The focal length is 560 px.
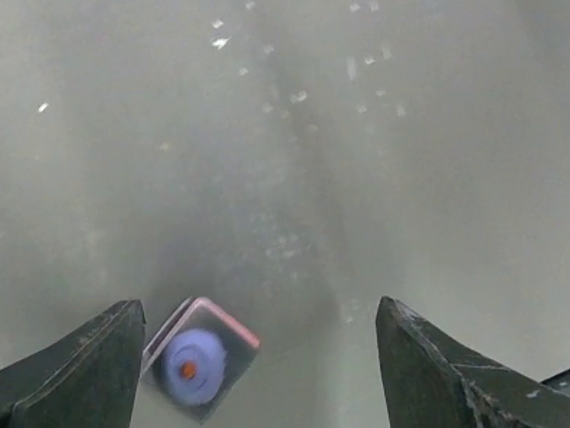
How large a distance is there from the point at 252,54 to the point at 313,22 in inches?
0.86

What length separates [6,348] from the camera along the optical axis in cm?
14.9

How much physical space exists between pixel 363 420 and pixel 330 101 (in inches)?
3.84

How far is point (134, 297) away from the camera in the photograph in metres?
0.158

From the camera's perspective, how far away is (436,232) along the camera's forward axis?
179mm

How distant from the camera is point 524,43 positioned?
192mm

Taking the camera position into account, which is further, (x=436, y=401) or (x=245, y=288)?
(x=245, y=288)

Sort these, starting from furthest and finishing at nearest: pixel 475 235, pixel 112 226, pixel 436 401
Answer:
pixel 475 235 > pixel 112 226 > pixel 436 401

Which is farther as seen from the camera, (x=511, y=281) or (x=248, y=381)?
(x=511, y=281)

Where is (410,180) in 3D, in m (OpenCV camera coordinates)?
(0.039, -0.010, 0.179)

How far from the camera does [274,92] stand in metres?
0.172

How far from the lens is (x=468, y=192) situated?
183 mm

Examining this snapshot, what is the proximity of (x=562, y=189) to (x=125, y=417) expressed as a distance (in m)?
0.153

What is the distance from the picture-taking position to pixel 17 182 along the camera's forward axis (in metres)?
0.154

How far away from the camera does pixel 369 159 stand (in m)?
0.177

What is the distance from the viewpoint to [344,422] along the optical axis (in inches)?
6.60

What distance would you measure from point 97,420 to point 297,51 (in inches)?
4.72

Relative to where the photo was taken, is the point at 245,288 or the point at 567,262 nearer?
the point at 245,288

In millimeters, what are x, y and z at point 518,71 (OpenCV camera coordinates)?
(77, -47, 191)

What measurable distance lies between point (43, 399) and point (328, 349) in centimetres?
10.0

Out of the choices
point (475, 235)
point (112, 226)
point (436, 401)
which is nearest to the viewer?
point (436, 401)

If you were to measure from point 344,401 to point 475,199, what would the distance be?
7.6 centimetres

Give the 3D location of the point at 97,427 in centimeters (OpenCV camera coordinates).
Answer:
(-3.8, 4.3, 10.8)
